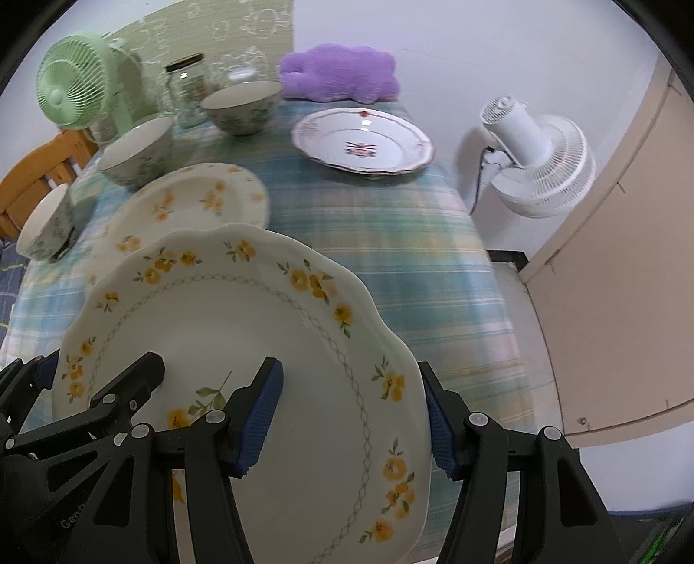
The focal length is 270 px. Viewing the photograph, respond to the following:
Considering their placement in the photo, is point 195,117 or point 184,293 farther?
point 195,117

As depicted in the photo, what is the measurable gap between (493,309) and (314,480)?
20.3 centimetres

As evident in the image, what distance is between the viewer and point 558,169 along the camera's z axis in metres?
0.358

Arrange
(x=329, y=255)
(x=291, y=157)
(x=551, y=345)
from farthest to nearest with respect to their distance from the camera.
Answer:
(x=551, y=345)
(x=291, y=157)
(x=329, y=255)

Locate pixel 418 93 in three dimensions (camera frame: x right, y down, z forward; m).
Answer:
(0.168, -0.464, 0.462)

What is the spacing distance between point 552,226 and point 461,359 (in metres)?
1.110

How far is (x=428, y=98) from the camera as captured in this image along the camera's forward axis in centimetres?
47.4

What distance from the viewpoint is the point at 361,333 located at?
0.354 feet

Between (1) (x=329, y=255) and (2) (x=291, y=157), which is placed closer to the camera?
(1) (x=329, y=255)

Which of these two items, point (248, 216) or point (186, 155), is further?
point (186, 155)

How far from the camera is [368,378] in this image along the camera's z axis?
0.105 meters

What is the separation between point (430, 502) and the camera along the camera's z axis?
140 mm

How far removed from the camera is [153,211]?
231 mm

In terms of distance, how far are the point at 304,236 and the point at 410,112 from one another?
0.507 metres

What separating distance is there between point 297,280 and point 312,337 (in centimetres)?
2.7

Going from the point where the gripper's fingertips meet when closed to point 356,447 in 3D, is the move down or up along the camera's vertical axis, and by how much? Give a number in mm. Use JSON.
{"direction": "down", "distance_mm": 26}

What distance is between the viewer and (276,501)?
95 mm

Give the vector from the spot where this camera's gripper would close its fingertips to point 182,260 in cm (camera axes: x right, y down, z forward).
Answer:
(-9.2, -5.7, 0.0)

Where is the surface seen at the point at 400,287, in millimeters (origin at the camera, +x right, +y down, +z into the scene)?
(46, -8, 221)

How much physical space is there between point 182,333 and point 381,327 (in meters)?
0.107

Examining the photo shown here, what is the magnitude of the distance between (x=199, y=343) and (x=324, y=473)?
91 millimetres

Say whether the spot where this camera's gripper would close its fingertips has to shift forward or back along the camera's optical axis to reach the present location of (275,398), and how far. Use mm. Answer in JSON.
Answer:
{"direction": "back", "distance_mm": 26}

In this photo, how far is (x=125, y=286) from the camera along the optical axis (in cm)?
12.0

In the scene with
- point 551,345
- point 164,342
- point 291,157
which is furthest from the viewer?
point 551,345

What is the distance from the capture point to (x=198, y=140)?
1.077 ft

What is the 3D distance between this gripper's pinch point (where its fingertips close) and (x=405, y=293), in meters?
0.109

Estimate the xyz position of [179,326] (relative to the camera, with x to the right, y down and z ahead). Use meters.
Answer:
(-0.093, 0.016, 0.129)
